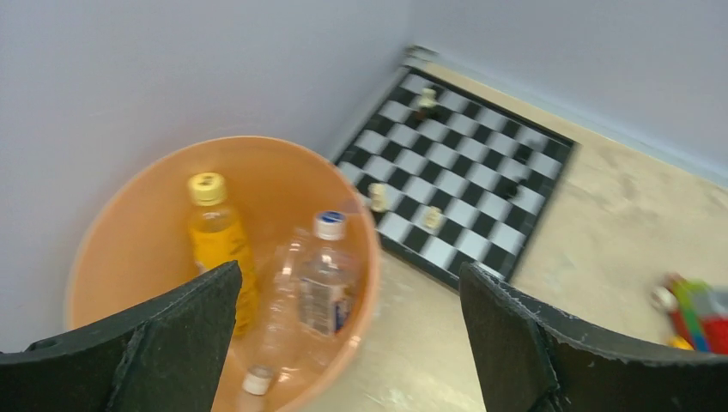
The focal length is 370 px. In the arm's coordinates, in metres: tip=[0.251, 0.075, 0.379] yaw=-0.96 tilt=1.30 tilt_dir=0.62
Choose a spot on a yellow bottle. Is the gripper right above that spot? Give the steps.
Yellow bottle: at (221, 245)
Where the gripper would land: (364, 325)
Gap right in the picture ≈ -0.149 m
Gap up in the picture ≈ 0.089 m
Picture right, in the arm's axes = (cos(yaw), sin(yaw)) = (cos(-0.96), sin(-0.96)) = (0.574, -0.819)
Picture up, in the arm's axes = (-sin(yaw), cos(yaw)) = (0.819, 0.574)
Move = gap right × picture right + gap up × picture up = -0.149 × (0.574, -0.819) + 0.089 × (0.819, 0.574) = (-0.013, 0.173) m
Goal = tip + move = (0.251, 0.075) + (-0.013, 0.173) = (0.238, 0.248) m
Length of the move = √((-0.013)² + 0.173²) = 0.173 m
Lined up (within 0.02 m)? 0.173 ≥ 0.02, so no
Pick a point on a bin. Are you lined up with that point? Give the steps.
Bin: at (287, 184)
Where the gripper would land: (364, 325)
Gap right in the picture ≈ -0.079 m
Gap up in the picture ≈ 0.141 m
Picture right, in the arm's axes = (cos(yaw), sin(yaw)) = (cos(-0.96), sin(-0.96)) = (0.574, -0.819)
Picture up, in the arm's axes = (-sin(yaw), cos(yaw)) = (0.819, 0.574)
Move = gap right × picture right + gap up × picture up = -0.079 × (0.574, -0.819) + 0.141 × (0.819, 0.574) = (0.070, 0.146) m
Goal = tip + move = (0.251, 0.075) + (0.070, 0.146) = (0.321, 0.221) m
Length of the move = √(0.070² + 0.146²) = 0.162 m
Lined up (within 0.02 m)? 0.162 ≥ 0.02, so no
